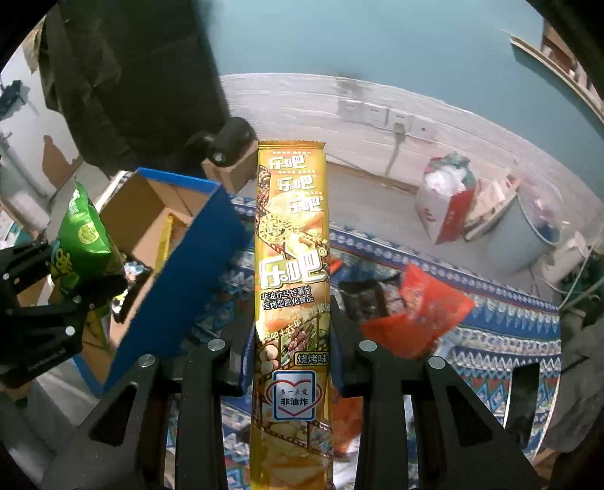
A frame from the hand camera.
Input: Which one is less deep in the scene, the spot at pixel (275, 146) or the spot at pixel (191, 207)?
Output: the spot at pixel (275, 146)
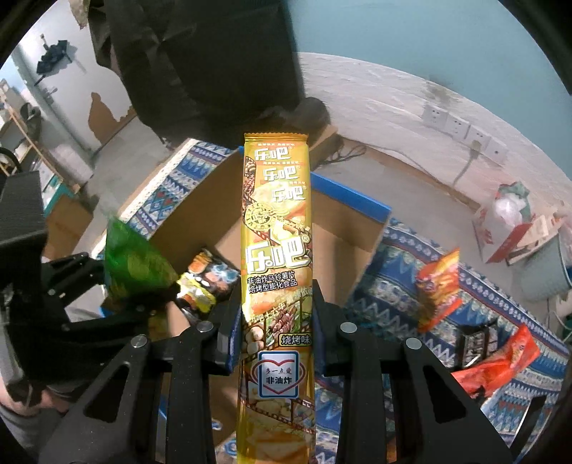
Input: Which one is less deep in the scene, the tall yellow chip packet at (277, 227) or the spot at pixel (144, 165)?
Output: the tall yellow chip packet at (277, 227)
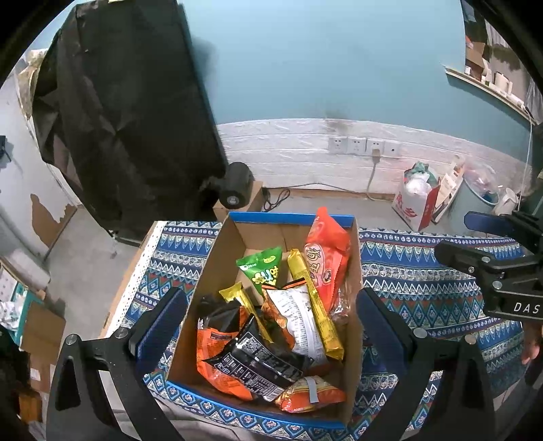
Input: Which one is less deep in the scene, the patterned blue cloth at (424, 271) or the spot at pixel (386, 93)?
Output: the patterned blue cloth at (424, 271)
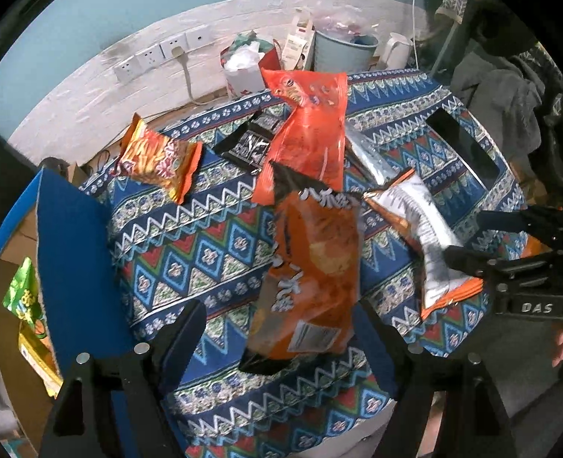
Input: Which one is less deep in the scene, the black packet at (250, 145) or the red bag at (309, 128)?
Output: the red bag
